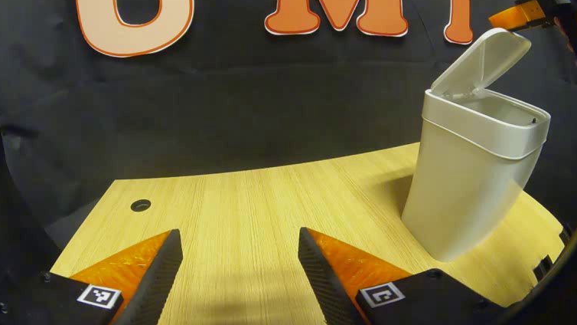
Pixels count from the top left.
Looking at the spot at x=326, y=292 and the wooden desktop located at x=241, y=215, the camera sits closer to the spot at x=326, y=292.
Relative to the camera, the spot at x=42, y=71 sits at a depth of 35.8 centimeters.
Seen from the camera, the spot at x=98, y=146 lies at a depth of 57.8 centimeters.
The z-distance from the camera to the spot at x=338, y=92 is 63.0 centimeters.
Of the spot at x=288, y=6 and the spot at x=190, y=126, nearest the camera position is the spot at x=288, y=6.
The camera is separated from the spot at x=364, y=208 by 58.7 centimeters.
